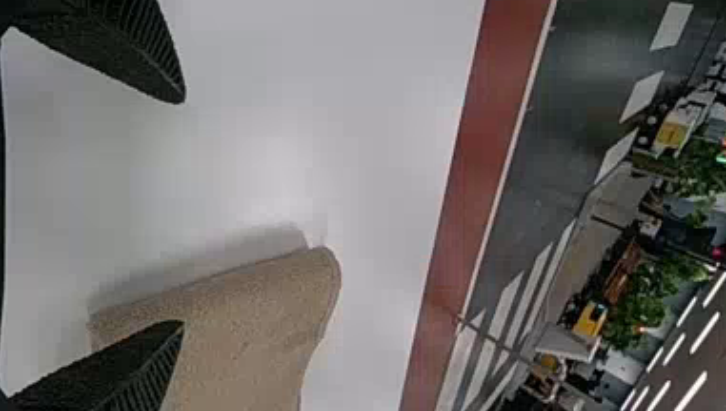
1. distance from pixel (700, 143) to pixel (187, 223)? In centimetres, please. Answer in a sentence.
Pixel (187, 223) lies at a distance from pixel (700, 143) of about 1023 centimeters.
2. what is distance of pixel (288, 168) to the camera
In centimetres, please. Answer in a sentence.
In camera coordinates, pixel (288, 168) has a depth of 30 centimeters.
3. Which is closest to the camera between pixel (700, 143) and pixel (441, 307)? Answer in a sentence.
From the camera's viewpoint, the closer of pixel (700, 143) and pixel (441, 307) is pixel (441, 307).
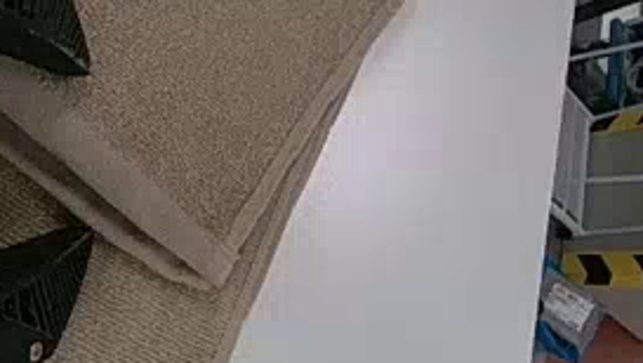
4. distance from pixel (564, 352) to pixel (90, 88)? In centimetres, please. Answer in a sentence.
Pixel (90, 88) lies at a distance from pixel (564, 352) of about 199 centimeters.
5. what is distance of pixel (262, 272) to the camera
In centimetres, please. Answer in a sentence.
In camera coordinates, pixel (262, 272) has a depth of 23 centimeters.
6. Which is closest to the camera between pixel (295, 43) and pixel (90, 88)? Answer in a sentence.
From the camera's viewpoint, the closer of pixel (295, 43) and pixel (90, 88) is pixel (90, 88).
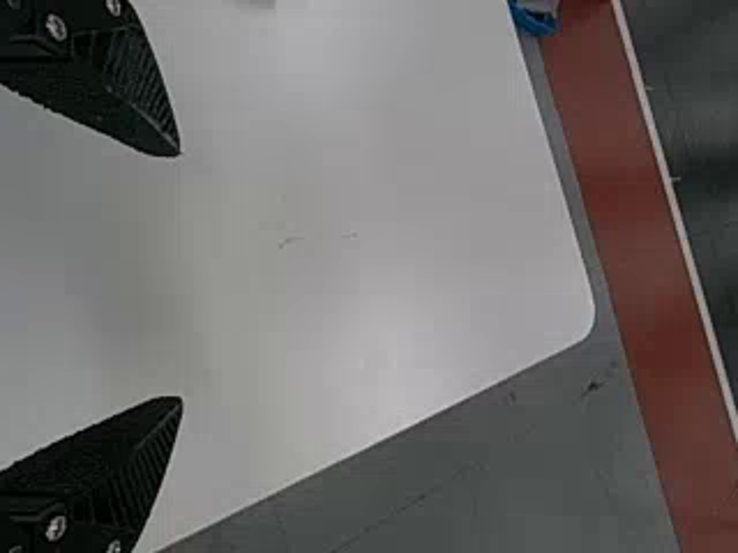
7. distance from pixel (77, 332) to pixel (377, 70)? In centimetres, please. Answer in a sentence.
Pixel (377, 70) lies at a distance from pixel (77, 332) of about 28 centimeters.
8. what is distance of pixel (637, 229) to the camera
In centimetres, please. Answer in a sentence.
In camera coordinates, pixel (637, 229) has a depth of 230 centimeters.
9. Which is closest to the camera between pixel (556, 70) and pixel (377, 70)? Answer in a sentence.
From the camera's viewpoint, the closer of pixel (556, 70) and pixel (377, 70) is pixel (377, 70).
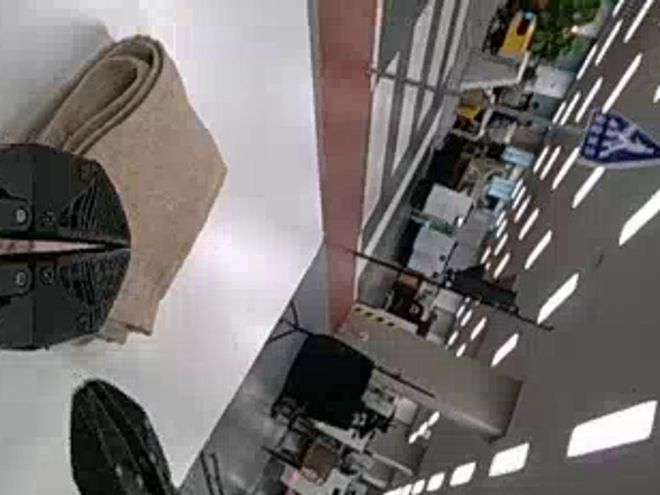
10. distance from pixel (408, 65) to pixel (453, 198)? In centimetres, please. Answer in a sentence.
Pixel (453, 198) lies at a distance from pixel (408, 65) of about 394 centimeters.
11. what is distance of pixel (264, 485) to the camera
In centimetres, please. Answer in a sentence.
In camera coordinates, pixel (264, 485) has a depth of 565 centimeters.
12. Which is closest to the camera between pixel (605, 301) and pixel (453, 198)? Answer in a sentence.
From the camera's viewpoint, the closer of pixel (605, 301) and pixel (453, 198) is pixel (605, 301).
